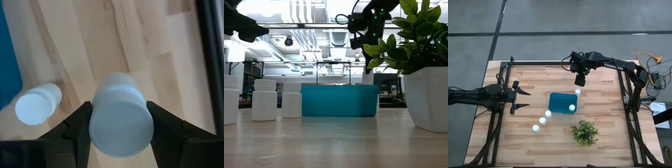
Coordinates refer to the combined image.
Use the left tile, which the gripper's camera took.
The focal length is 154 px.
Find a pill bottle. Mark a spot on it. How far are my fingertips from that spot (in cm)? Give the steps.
Where the fingertips would meet: pixel (121, 109), depth: about 10.9 cm
Pill bottle: pixel (121, 123), depth: about 8.6 cm
Ahead = object depth - fingertip depth = 8.6 - 10.9 = -2.3 cm
Right of the fingertips: about -0.3 cm
Down from the fingertips: about 0.4 cm
Distance = sqrt(ahead^2 + right^2 + down^2) = sqrt((-2.3)^2 + (-0.3)^2 + 0.4^2) = 2.4 cm
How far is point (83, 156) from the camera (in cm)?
7.9
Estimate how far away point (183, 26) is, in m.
0.25
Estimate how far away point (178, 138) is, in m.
0.06
